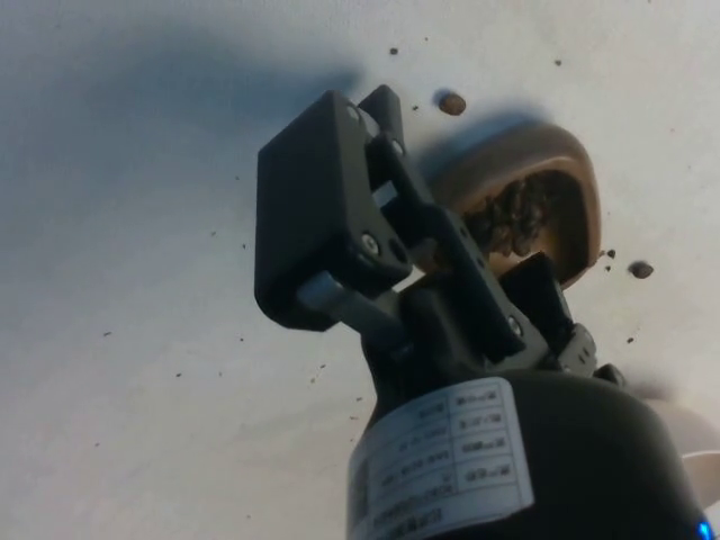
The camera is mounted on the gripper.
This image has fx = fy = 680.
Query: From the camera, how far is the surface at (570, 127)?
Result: 26.5 cm
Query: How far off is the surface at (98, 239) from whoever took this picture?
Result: 25.6 cm
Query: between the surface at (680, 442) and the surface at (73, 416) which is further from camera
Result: The surface at (680, 442)
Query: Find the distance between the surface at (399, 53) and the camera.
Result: 22.6 cm
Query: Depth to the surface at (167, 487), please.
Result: 39.9 cm
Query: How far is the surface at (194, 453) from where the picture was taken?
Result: 37.9 cm
